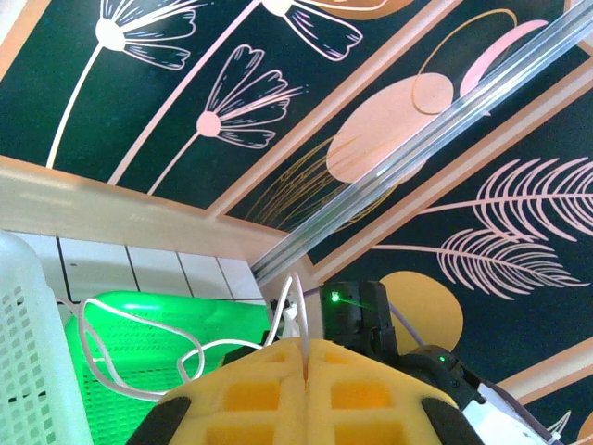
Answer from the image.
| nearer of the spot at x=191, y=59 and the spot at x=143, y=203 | the spot at x=191, y=59 |
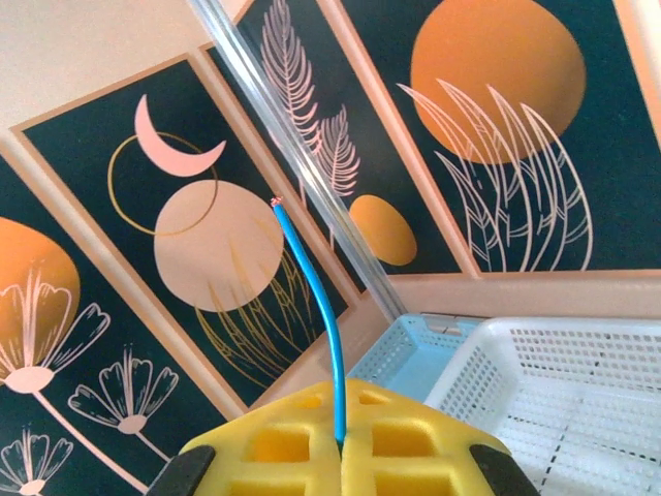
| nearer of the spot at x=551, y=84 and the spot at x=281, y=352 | the spot at x=551, y=84 |
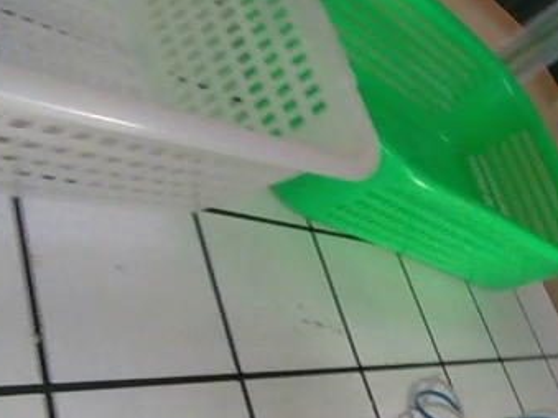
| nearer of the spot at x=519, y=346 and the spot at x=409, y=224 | the spot at x=409, y=224 |
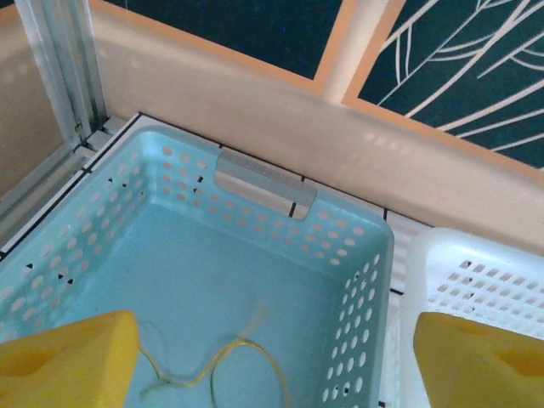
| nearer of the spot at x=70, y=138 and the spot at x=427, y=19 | the spot at x=427, y=19 |
